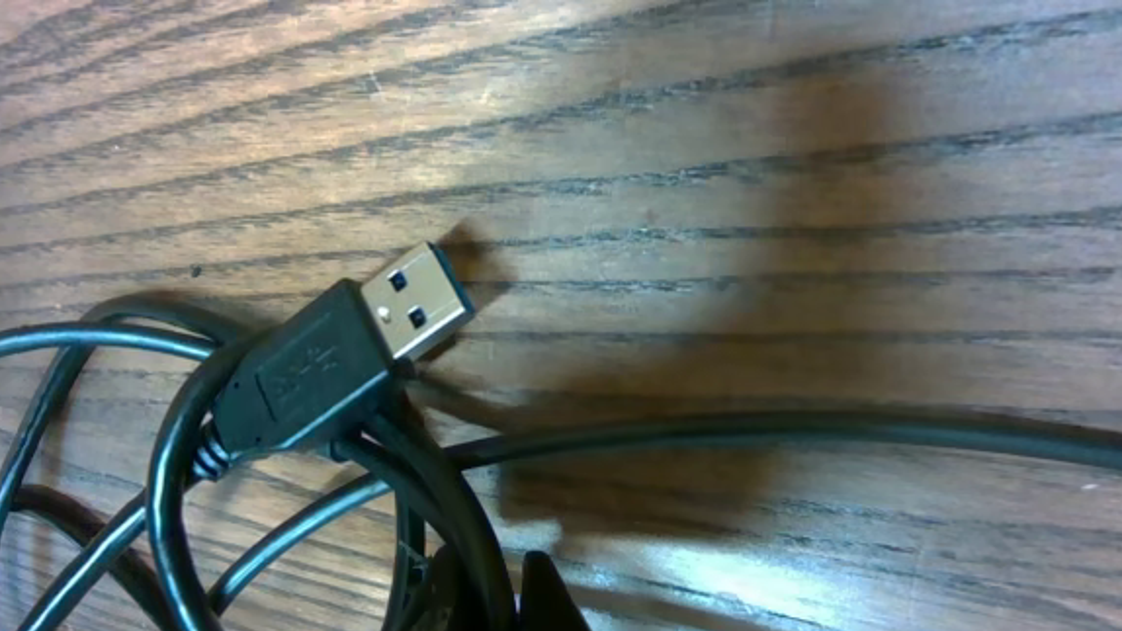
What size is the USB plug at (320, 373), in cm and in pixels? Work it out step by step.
True span ≈ 4.1 cm
Edges: (224, 444), (452, 276)
Span in the image = √((452 − 224)² + (444 − 276)²) = 283 px
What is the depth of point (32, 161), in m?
0.121
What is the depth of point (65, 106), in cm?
11.4
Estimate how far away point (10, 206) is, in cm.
12.6
